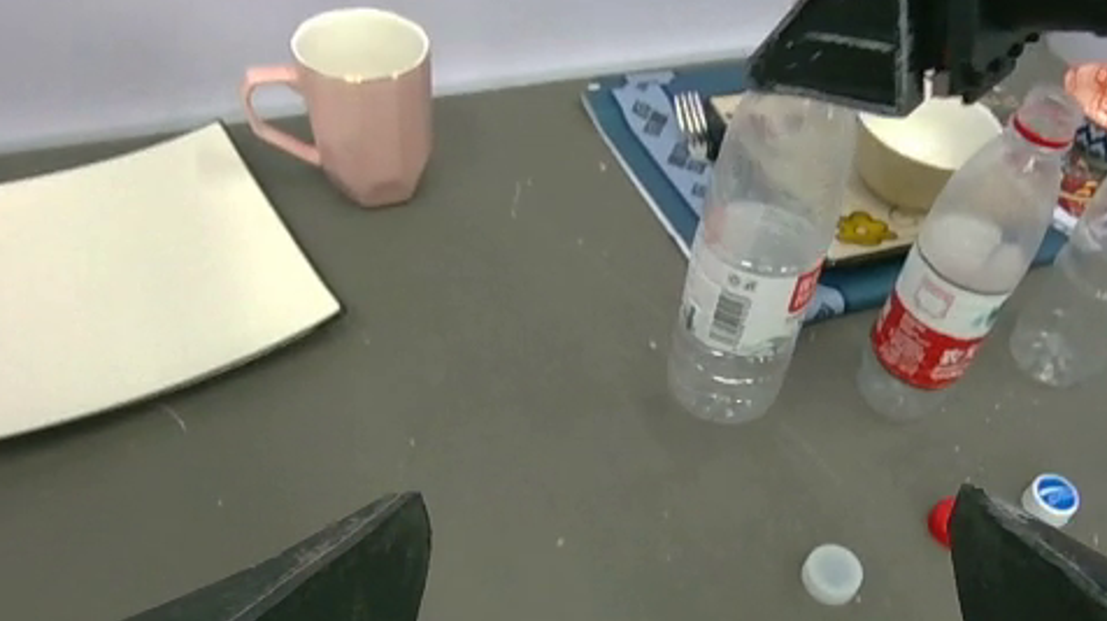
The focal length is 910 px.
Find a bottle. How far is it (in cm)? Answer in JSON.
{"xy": [980, 236], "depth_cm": 48.1}
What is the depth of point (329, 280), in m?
0.595
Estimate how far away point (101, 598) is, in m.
0.441
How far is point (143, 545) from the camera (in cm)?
46.2
